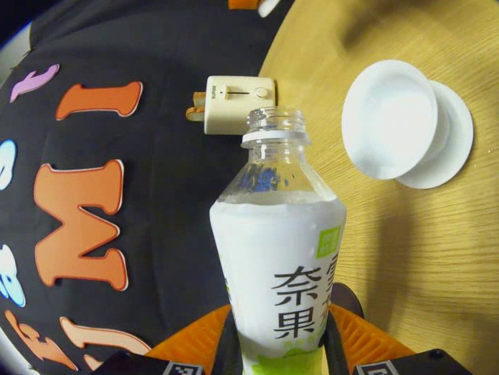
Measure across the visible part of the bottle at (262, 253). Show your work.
Real span ≈ 4.9 cm
Opposite edges: (217, 246), (336, 265)
Span in pixels = √((336 − 217)² + (265 − 246)²) = 121 px
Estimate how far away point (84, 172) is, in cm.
44.3
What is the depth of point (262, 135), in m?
0.088
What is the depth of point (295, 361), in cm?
9.6
